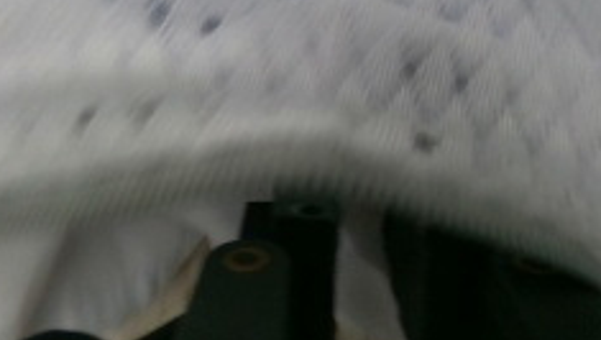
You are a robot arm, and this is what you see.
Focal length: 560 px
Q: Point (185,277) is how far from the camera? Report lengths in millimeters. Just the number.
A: 151
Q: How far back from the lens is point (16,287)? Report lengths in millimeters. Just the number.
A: 138
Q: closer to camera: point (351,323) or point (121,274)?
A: point (351,323)
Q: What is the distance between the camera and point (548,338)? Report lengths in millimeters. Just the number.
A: 63
